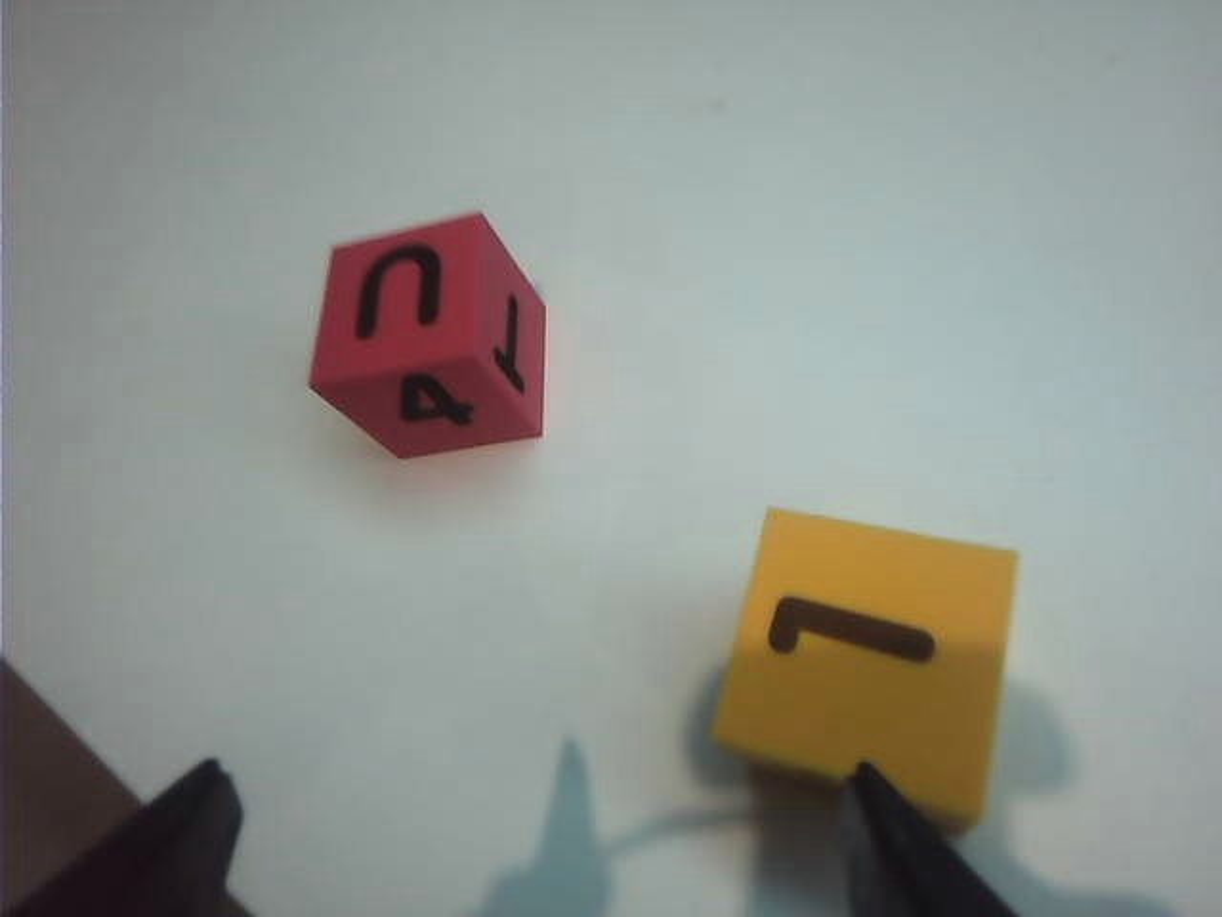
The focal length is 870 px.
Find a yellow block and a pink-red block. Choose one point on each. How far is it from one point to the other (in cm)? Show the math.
Yellow block: at (875, 667), depth: about 16.9 cm
Pink-red block: at (430, 329), depth: about 24.1 cm
Offset in the image plane: about 12.7 cm
Depth offset = 24.1 - 16.9 = 7.2 cm
Distance = sqrt(offset in the image plane^2 + depth offset^2) = sqrt(12.7^2 + 7.2^2) = 14.6 cm
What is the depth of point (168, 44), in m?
0.449
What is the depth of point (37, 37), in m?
0.499
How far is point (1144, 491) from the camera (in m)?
0.216
